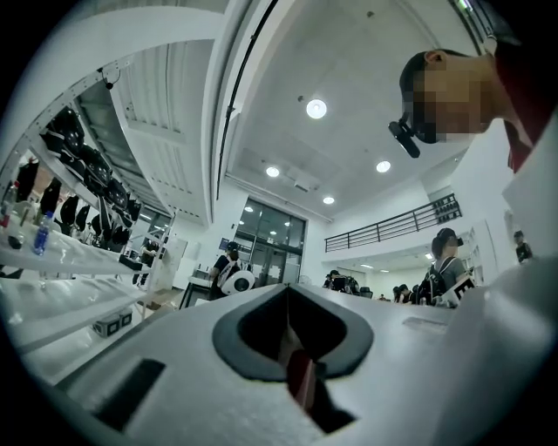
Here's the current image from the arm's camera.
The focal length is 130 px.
Operator: Need the farther of point (365, 197) and point (398, 248) from the camera.
Robot: point (365, 197)
Operator: Which one is closer up, point (286, 170) or point (282, 125)?
Robot: point (282, 125)
Operator: Depth of point (281, 214) from the viewer?
Robot: ~22.4 feet
Operator: Tell me the distance between the camera and point (173, 179).
Robot: ~8.2 feet
Operator: distance point (281, 214) and point (286, 170)
Robot: ~7.5 feet
Operator: Work out how far point (244, 206) is from the camera's viewpoint.
Robot: ~18.5 feet
Operator: Measure point (173, 179) to point (365, 197), straight line.
Robot: ~24.5 feet
